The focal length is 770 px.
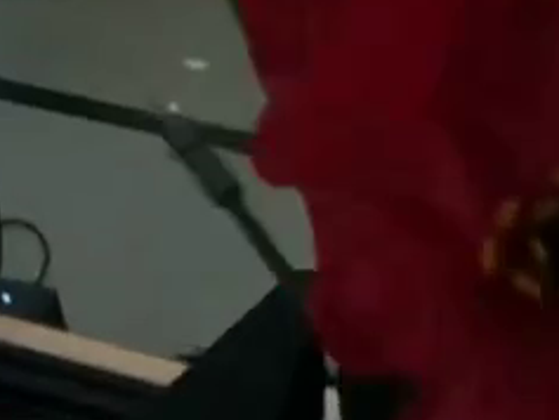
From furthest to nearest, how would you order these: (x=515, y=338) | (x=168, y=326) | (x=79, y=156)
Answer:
(x=79, y=156) → (x=168, y=326) → (x=515, y=338)

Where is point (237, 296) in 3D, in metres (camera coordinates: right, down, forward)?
(-0.078, 0.160, 1.460)

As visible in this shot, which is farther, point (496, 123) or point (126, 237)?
point (126, 237)

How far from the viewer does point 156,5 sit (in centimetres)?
208.4

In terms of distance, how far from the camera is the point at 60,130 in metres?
1.75

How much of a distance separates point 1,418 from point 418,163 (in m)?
0.34

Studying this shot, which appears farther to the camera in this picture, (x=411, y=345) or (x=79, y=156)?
(x=79, y=156)

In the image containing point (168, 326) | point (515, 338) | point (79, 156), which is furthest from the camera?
point (79, 156)

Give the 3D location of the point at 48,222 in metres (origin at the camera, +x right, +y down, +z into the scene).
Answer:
(-0.461, 0.025, 1.568)

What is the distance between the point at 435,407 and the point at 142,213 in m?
1.55

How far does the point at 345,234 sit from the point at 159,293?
1414mm

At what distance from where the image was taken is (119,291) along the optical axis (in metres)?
1.46

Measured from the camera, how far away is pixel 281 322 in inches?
3.40

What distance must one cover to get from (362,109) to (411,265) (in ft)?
0.05

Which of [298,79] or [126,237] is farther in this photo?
[126,237]

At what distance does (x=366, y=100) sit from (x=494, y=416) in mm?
31

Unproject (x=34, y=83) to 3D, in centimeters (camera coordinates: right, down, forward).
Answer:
(-58.4, -30.3, 185.3)

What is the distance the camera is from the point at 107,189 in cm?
163.2

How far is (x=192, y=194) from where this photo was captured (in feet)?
5.35

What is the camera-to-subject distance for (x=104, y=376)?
36.2cm

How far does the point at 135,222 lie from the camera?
1575 mm

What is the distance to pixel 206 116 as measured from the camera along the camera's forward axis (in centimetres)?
179.5

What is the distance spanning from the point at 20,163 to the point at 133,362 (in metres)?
1.41
